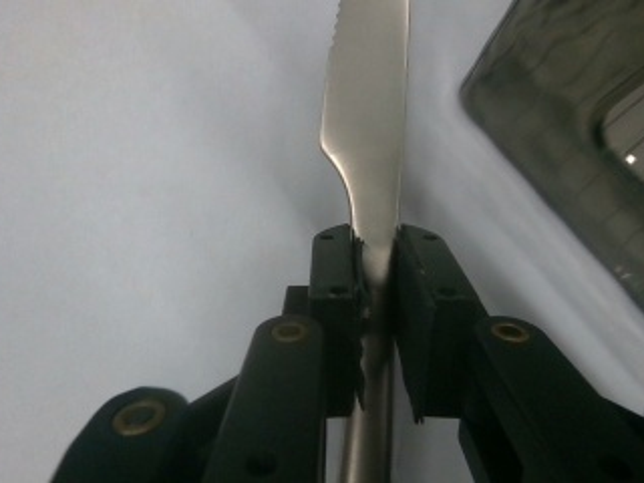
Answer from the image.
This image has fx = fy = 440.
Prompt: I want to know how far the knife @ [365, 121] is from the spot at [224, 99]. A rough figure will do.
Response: 2 inches

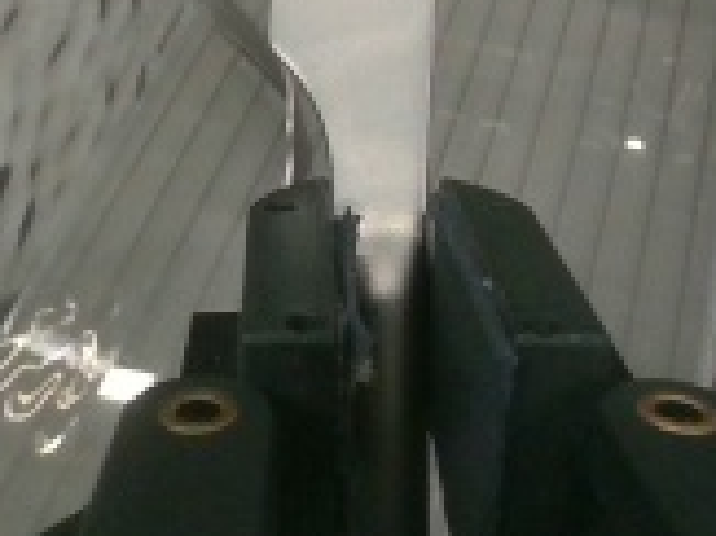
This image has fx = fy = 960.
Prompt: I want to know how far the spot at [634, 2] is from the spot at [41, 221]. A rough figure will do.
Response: 7 inches

